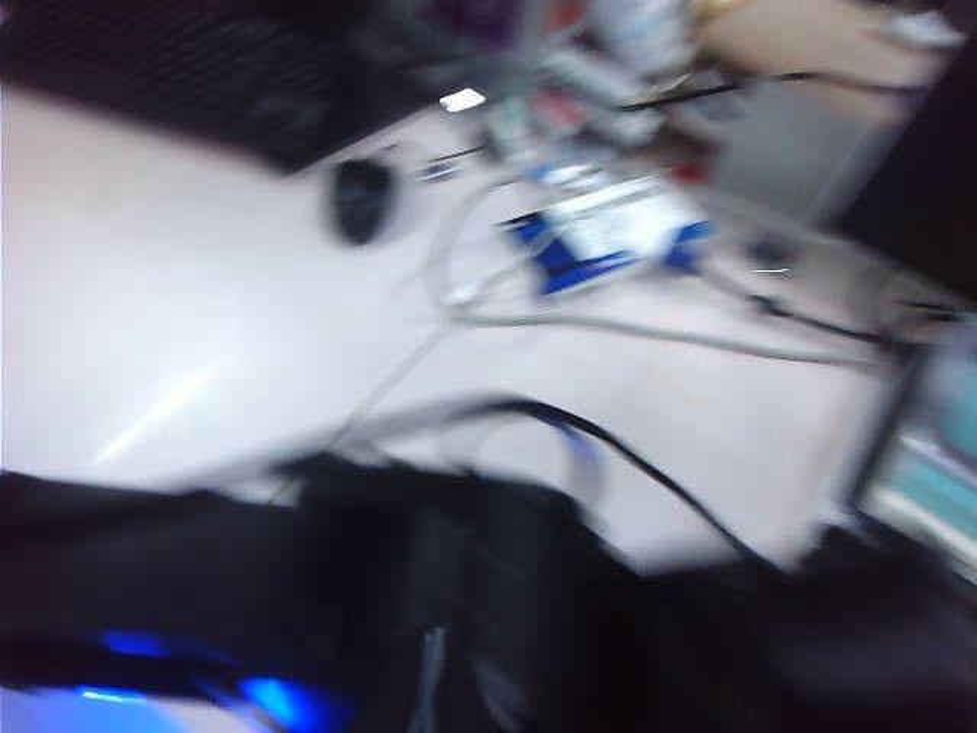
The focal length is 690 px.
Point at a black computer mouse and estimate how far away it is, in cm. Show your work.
Location: (364, 194)
Edges: (334, 198), (393, 205)
Span in the image = √((393 − 334)² + (205 − 198)²) = 59 px
Real span ≈ 5.3 cm
Distance from the camera = focal length × real span / span in the image = 690 × 5.3 / 59 = 62.0 cm
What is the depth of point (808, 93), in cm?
57.8
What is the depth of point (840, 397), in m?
0.60
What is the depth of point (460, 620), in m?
0.13
